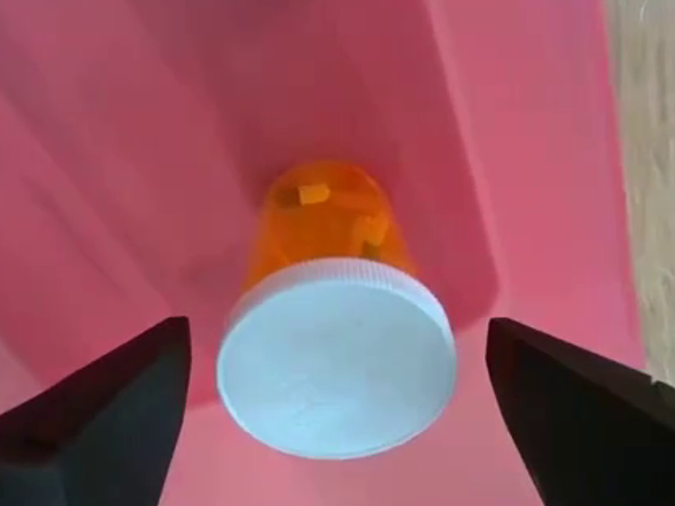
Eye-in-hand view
What distance is the point at [637, 419] from the camera at, in centimeters?
=> 6.9 cm
How far does the camera sit from the point at [517, 286], in centimeters?
=> 17.5 cm
Depth estimate for the point at [614, 157], please. In centimeters, please.
=> 15.5 cm
what is distance of the point at [84, 207] to the camera
In centimeters, please.
=> 15.2 cm
The point at [561, 326] vs the point at [282, 102]: is the first one nearer the camera?
=> No
Tell me how far into the scene the point at [662, 355] sits, measured from the camera. In centimeters, please.
=> 19.3 cm
